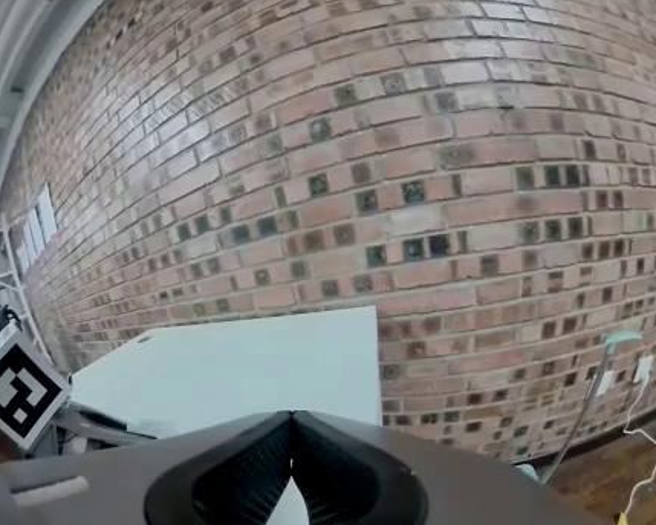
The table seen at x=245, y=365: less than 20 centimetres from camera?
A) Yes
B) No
B) No
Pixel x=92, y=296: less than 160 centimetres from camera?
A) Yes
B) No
A) Yes
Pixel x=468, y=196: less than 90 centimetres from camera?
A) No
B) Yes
B) Yes
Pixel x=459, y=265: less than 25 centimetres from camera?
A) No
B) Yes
A) No
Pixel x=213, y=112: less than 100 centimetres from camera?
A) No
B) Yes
B) Yes
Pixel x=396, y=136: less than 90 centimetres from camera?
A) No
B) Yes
B) Yes
